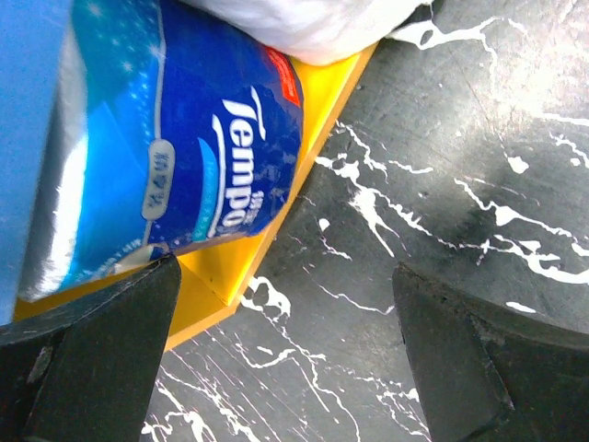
How much deeper does the spot at 393,40 sit in the image than the spot at 105,389?
Answer:
0.068 m.
Let me know whether the spot at 504,226 is farther from the camera than 0.08 m.
Answer:
Yes.
I'd like the distance from the camera to the spot at 234,19.
Answer:
0.111 m.
Which is more close to camera, the spot at 443,203 or the spot at 349,297?
Answer:
The spot at 443,203.
what is distance of the spot at 123,242 to the camera
Answer:
0.098 m.
